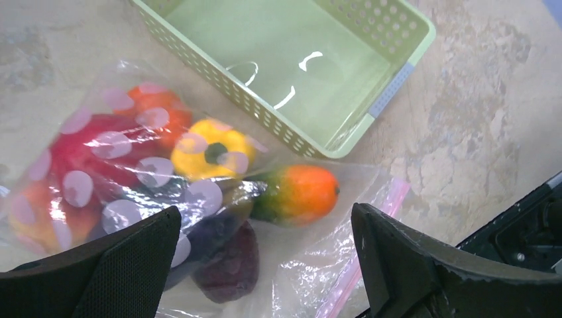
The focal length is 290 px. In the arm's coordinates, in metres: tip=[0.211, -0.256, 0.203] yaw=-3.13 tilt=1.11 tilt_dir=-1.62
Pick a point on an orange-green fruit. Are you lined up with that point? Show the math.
Orange-green fruit: at (297, 201)
Going straight down, the gripper lands at: (259, 220)
Error right in the image ≈ 0.033 m
Error up in the image ≈ 0.017 m
Image right, in the arm's axes = (cos(yaw), sin(yaw)) = (cos(-3.13), sin(-3.13)) = (-1.000, -0.012)
Image up, in the arm's axes = (-sin(yaw), cos(yaw)) = (0.012, -1.000)
Move = error right * image right + error up * image up = 0.033 * (-1.000, -0.012) + 0.017 * (0.012, -1.000) = (-0.033, -0.017) m
Target = tip + move = (0.211, -0.256) + (-0.033, -0.017) = (0.178, -0.273) m
Distance to move = sqrt((-0.033)^2 + (-0.017)^2) = 0.037 m
Lined up (within 0.02 m)? 0.037 >= 0.02, so no
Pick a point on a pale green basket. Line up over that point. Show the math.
Pale green basket: at (383, 23)
Going straight down, the gripper lands at: (259, 220)
Error right in the image ≈ 0.148 m
Error up in the image ≈ 0.246 m
Image right, in the arm's axes = (cos(yaw), sin(yaw)) = (cos(-3.13), sin(-3.13)) = (-1.000, -0.012)
Image up, in the arm's axes = (-sin(yaw), cos(yaw)) = (0.012, -1.000)
Move = error right * image right + error up * image up = 0.148 * (-1.000, -0.012) + 0.246 * (0.012, -1.000) = (-0.145, -0.248) m
Target = tip + move = (0.211, -0.256) + (-0.145, -0.248) = (0.066, -0.504) m
Distance to move = sqrt((-0.145)^2 + (-0.248)^2) = 0.287 m
Lined up to begin with (within 0.02 m)? 0.287 >= 0.02, so no
